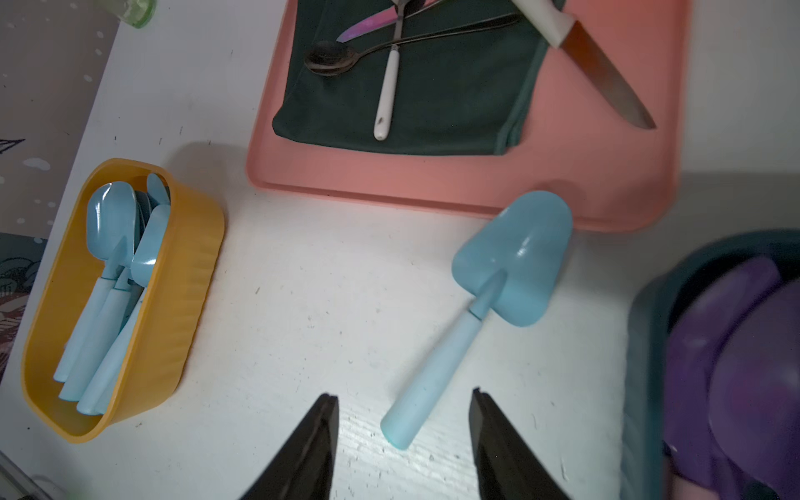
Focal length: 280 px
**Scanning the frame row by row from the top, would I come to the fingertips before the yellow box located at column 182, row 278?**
no

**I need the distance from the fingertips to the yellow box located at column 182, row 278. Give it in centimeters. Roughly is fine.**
28 cm

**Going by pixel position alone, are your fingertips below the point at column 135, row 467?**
no

